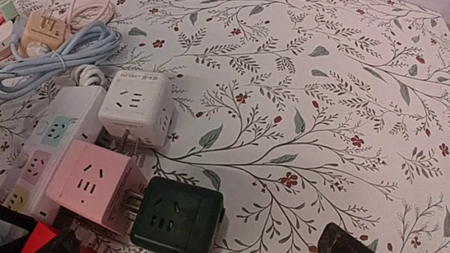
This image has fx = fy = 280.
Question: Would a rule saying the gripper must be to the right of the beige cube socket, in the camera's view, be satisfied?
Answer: yes

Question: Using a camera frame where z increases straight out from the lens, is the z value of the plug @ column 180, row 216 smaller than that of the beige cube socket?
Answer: yes

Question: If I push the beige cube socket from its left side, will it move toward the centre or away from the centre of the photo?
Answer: toward the centre

